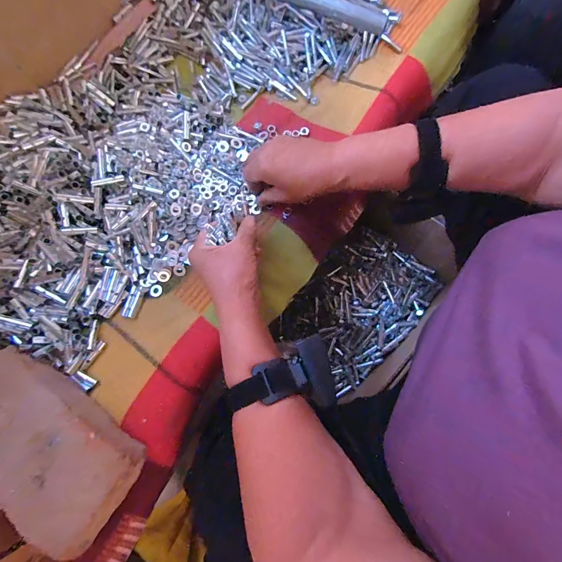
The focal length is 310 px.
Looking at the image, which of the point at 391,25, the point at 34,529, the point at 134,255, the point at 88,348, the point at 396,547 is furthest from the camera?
the point at 391,25

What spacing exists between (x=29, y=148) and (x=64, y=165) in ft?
0.185

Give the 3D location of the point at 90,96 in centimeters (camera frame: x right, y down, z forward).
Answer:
(-30.4, -29.5, 49.2)

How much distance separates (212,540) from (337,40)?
82.3 centimetres

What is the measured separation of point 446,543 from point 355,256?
0.489 metres

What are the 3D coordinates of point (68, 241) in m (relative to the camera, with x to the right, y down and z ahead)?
(-0.290, -0.053, 0.422)

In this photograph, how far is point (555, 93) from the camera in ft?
0.931

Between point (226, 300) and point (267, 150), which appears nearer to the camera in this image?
point (226, 300)

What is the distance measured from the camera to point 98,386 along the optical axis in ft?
1.291

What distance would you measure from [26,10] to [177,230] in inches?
15.57

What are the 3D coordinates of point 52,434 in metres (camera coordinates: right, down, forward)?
(-0.251, 0.168, 0.338)

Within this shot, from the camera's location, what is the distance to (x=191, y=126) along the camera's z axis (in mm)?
463

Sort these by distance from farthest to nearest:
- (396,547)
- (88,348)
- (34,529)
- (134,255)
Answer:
(134,255), (88,348), (34,529), (396,547)

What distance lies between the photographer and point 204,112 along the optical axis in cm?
47.3

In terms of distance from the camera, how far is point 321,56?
1.607 ft

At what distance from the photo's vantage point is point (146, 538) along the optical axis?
488mm

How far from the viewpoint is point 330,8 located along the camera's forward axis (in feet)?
1.512

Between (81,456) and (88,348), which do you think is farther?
(88,348)

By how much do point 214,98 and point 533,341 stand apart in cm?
53.0

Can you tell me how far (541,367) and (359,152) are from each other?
10.05 inches

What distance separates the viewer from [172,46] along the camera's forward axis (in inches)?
21.36

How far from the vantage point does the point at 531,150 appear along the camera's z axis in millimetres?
281

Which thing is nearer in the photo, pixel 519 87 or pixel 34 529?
pixel 34 529
